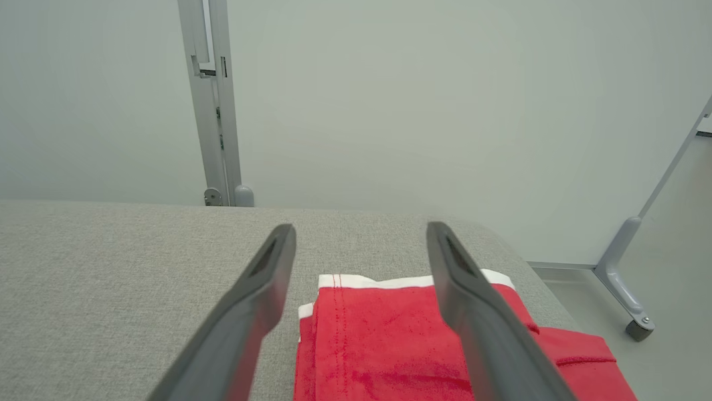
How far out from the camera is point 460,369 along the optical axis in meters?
0.193

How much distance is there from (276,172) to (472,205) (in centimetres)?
43.6

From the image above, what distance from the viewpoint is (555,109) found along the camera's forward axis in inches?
25.44

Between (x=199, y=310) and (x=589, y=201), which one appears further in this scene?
(x=589, y=201)

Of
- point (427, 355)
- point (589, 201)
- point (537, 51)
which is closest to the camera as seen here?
point (427, 355)

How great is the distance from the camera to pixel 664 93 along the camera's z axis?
0.646 meters

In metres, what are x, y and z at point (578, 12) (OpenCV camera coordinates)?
(0.376, -0.319, 0.555)

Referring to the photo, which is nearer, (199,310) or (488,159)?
(199,310)

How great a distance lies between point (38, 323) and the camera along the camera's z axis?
24.2 centimetres

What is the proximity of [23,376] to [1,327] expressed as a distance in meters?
0.058

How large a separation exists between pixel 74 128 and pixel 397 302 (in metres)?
0.687

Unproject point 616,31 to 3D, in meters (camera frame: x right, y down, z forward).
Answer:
(0.462, -0.299, 0.579)

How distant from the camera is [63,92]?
21.44 inches

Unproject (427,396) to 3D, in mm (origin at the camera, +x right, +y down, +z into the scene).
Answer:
(42, 115, 190)

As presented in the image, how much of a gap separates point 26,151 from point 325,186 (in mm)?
584

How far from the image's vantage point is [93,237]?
336mm

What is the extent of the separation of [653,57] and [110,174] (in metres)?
1.073

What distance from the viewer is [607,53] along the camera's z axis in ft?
1.963

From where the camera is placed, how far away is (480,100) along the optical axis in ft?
2.035

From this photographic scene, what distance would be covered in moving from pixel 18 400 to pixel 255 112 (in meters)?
0.497

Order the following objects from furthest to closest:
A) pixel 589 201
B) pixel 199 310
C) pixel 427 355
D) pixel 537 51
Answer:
pixel 589 201 > pixel 537 51 > pixel 199 310 > pixel 427 355

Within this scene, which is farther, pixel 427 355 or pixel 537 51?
pixel 537 51

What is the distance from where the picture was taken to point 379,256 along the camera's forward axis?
378 millimetres
